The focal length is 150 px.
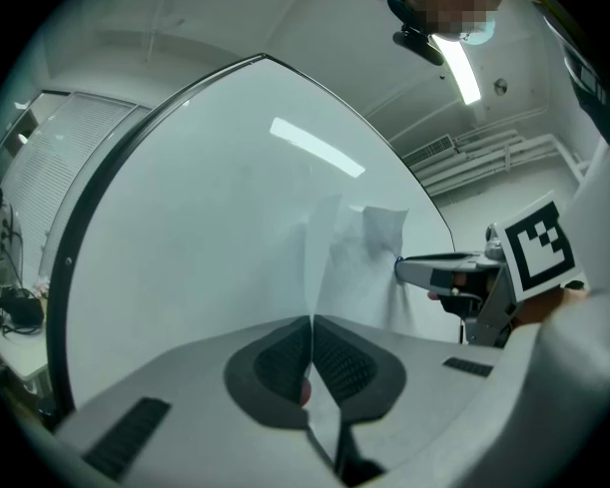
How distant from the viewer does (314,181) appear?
6.10 inches

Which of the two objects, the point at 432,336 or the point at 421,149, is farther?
the point at 421,149

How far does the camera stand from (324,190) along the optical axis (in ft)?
0.520

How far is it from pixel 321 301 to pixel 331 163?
16.8cm

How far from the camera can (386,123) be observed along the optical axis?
57.46 inches

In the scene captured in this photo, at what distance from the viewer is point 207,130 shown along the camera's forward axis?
103 mm

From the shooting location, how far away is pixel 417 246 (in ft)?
0.913

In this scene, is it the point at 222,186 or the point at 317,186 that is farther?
the point at 317,186

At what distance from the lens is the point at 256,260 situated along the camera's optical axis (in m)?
0.101

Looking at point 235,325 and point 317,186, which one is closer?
point 235,325

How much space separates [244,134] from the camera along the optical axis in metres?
0.123

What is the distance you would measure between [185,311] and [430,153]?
231.6 cm

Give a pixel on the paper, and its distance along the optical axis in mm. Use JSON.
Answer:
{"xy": [359, 268], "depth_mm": 149}

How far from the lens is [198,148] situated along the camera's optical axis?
9.6 centimetres

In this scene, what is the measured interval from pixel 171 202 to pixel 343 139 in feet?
0.857

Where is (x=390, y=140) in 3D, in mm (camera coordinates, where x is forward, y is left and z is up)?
(1621, -1148, 1404)

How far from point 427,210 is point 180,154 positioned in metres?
0.629

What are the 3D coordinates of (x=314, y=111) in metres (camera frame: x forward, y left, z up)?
(0.205, -0.016, 0.225)
